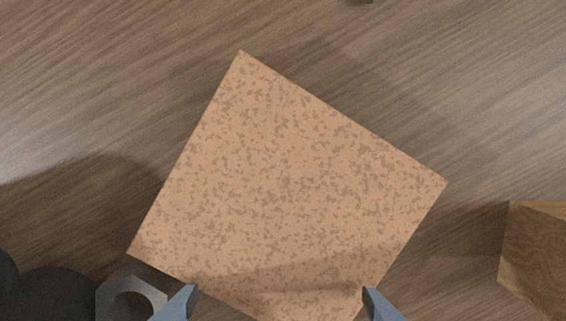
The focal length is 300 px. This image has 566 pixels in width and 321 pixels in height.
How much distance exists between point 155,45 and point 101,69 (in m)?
0.033

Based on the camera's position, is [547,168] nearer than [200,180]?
No

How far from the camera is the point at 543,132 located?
0.179 metres

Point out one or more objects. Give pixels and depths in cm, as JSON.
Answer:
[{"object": "nut", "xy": [134, 281], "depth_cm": 16.1}, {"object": "box", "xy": [284, 202], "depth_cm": 14.8}]

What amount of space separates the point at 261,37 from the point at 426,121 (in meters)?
0.107

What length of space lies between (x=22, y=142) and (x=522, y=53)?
0.290m

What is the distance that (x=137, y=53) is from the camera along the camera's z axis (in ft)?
0.530

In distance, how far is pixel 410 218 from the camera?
0.499 feet

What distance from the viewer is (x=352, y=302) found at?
0.158 meters

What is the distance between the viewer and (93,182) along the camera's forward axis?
0.564 ft

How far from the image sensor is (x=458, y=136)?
177mm

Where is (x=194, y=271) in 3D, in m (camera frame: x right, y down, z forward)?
(-0.045, 0.057, 0.151)

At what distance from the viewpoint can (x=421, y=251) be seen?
18.8 centimetres

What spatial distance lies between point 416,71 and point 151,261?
0.580 feet

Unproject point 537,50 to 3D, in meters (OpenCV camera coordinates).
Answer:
(0.147, -0.064, 0.171)

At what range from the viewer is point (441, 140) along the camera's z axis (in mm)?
177

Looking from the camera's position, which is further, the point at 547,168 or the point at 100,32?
the point at 547,168
